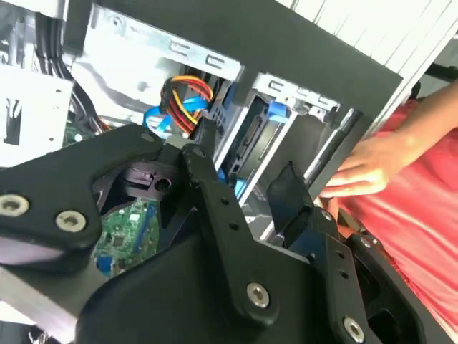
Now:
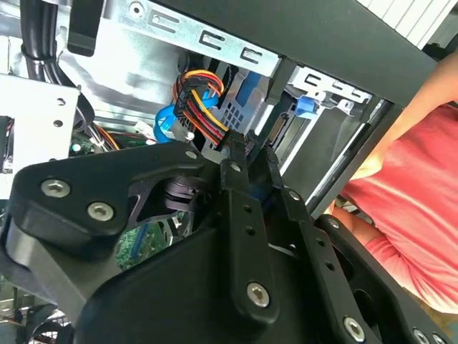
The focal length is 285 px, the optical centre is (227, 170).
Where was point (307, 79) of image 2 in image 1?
[270, 85]
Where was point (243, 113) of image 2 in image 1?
[226, 116]
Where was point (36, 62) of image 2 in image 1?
[46, 62]
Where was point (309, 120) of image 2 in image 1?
[283, 124]
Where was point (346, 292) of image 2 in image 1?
on the gripper
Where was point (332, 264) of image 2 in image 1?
on the gripper
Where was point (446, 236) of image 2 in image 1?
[455, 261]
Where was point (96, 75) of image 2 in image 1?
[108, 80]
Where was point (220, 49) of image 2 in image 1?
[186, 55]
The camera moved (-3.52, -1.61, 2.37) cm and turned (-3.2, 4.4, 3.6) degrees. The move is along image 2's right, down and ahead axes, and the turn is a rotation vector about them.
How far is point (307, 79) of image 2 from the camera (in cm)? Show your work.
Match in image 1: (270, 85)
Lens distortion: small
Without the rotation = (270, 85) rotated by (3.2, -4.4, -3.6) degrees = (242, 66)
Disparity in x = 242 − 307 = -65 px
Pixels from centre = 242 − 227 = 15 px
Depth = (focal length × move right − pixels from centre × move ahead) ÷ disparity = (285 × (-3.52) − 15 × 2.37) ÷ (-65) = (-1003.2 − 35.55) ÷ (-65) = -1038.75 ÷ (-65) = 16.0 cm
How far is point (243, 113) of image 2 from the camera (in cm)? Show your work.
Match in image 1: (226, 116)
Lens distortion: small
Without the rotation = (226, 116) rotated by (3.2, -4.4, -3.6) degrees = (200, 100)
Disparity in x = 200 − 243 = -43 px
Pixels from centre = 200 − 227 = -27 px
Depth = (focal length × move right − pixels from centre × move ahead) ÷ disparity = (285 × (-3.52) − (-27) × 2.37) ÷ (-43) = (-1003.2 − (-63.99)) ÷ (-43) = -939.21 ÷ (-43) = 21.8 cm
